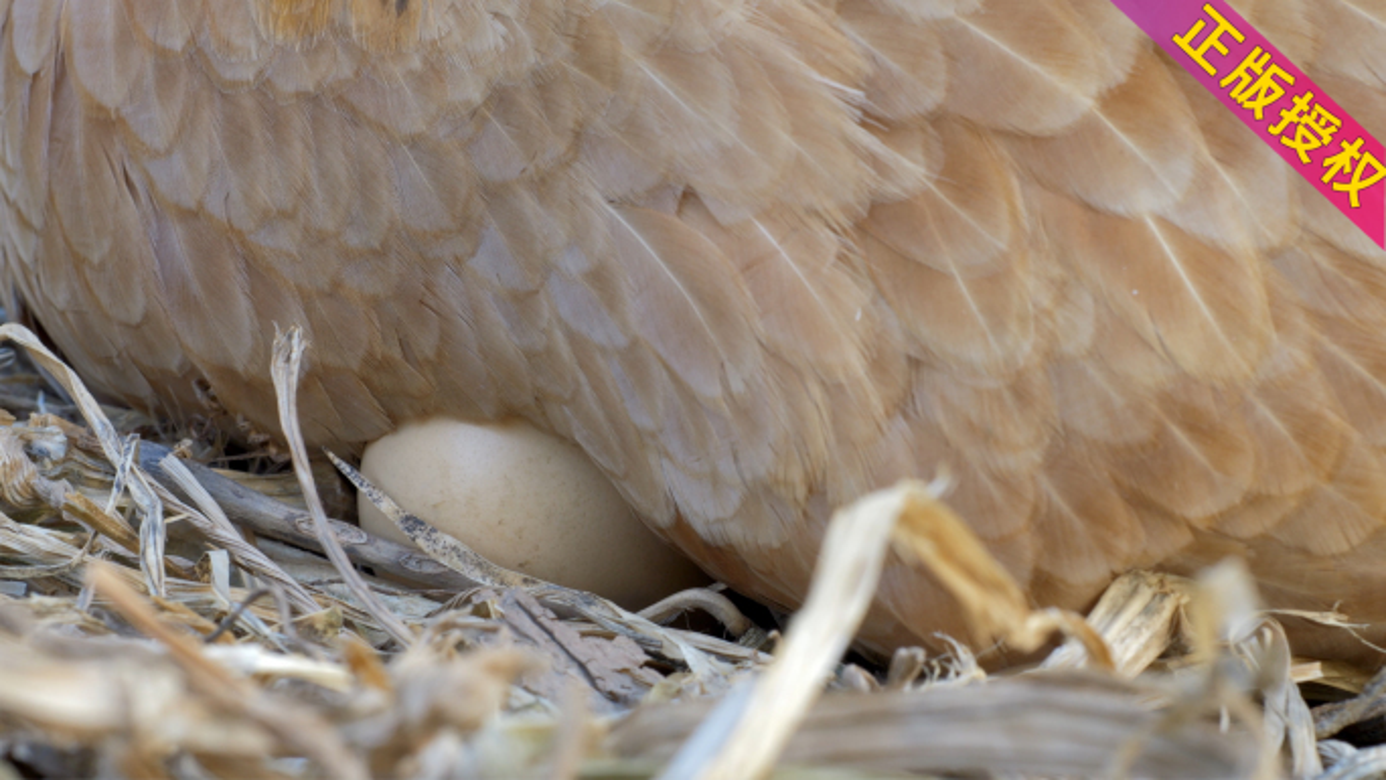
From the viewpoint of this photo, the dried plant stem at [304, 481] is 264mm away.
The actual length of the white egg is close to 56mm.
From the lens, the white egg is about 297mm away.
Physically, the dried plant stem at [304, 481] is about 47mm in length.
